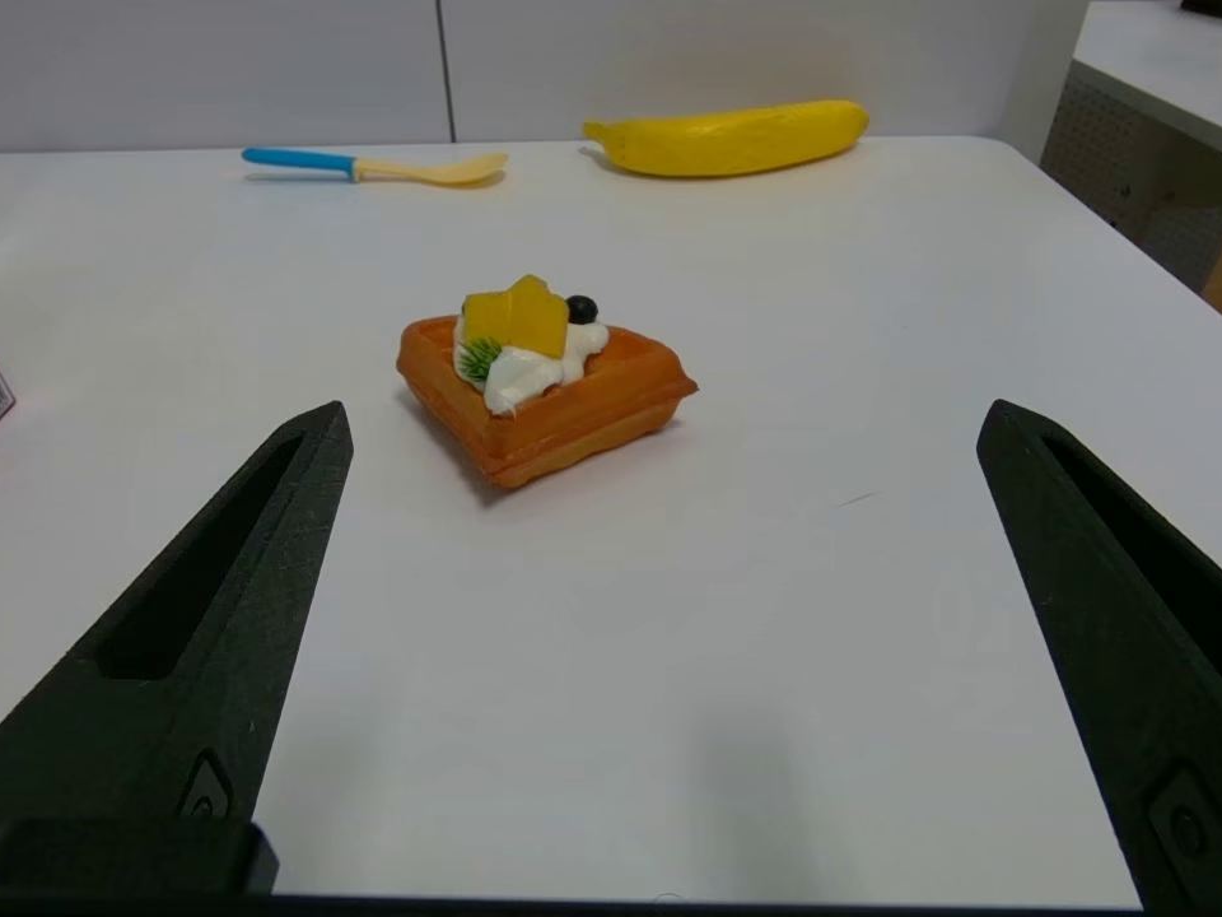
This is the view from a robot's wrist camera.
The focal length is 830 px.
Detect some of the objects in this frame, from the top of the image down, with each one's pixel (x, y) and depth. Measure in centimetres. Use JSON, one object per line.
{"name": "yellow banana", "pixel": [741, 142], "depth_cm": 52.5}
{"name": "blue and yellow spoon", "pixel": [480, 168], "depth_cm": 53.7}

